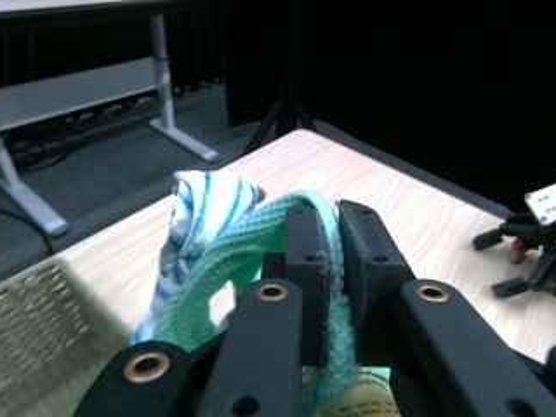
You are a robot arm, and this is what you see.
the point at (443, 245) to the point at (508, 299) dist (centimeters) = 11.0
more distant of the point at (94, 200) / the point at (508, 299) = point at (94, 200)
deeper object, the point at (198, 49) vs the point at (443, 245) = point at (198, 49)
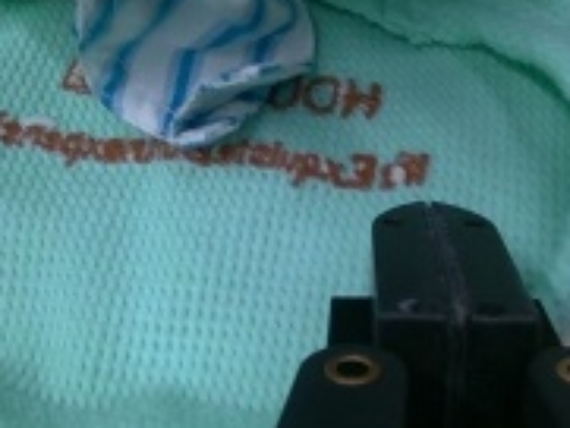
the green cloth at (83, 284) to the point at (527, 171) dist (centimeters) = 6.9
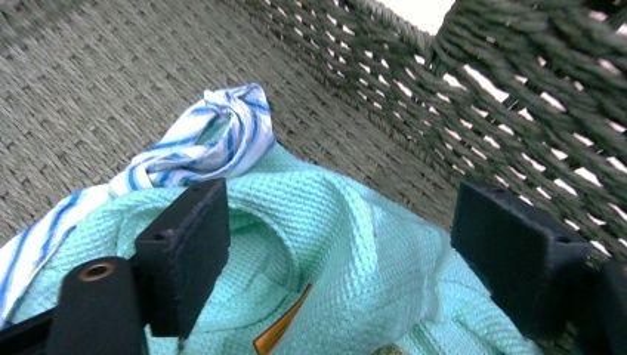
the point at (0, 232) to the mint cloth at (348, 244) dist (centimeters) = 17.5
